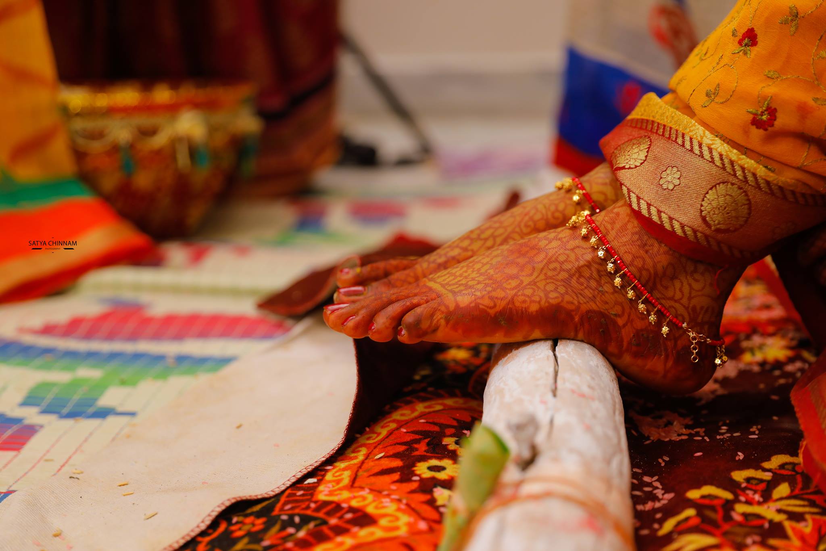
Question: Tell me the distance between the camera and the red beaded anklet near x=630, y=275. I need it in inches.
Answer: Around 24.1 in

